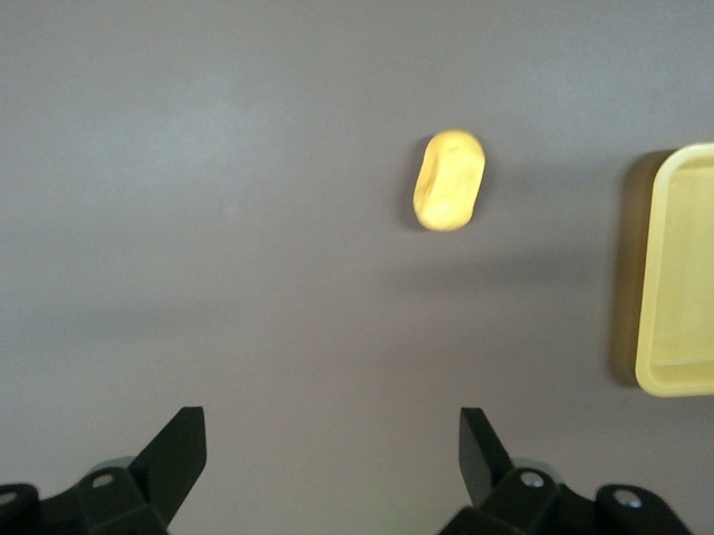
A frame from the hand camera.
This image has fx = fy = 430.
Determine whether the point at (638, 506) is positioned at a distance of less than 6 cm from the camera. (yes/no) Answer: No
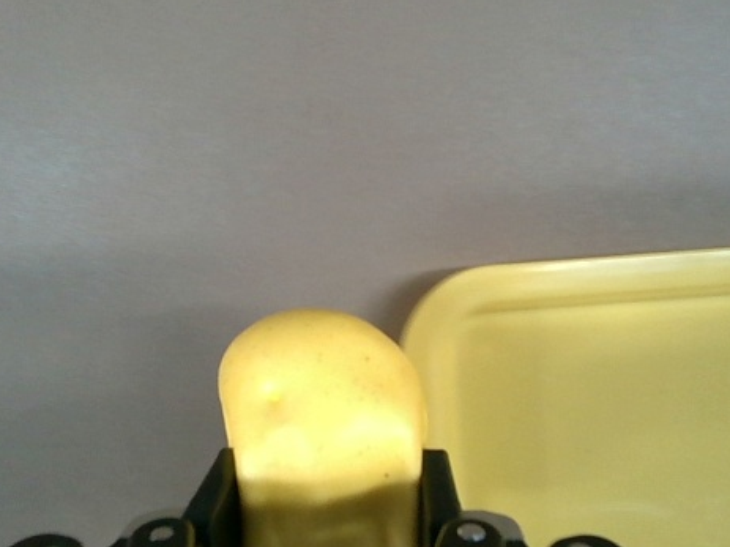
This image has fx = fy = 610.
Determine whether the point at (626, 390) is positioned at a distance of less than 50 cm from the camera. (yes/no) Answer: Yes
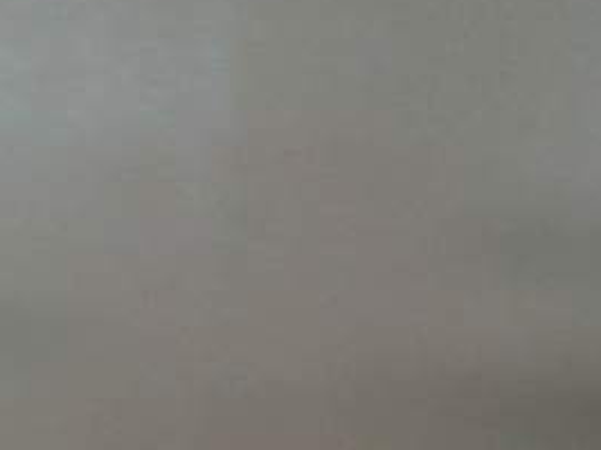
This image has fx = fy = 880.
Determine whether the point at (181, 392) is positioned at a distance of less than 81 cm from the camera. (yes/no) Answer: Yes
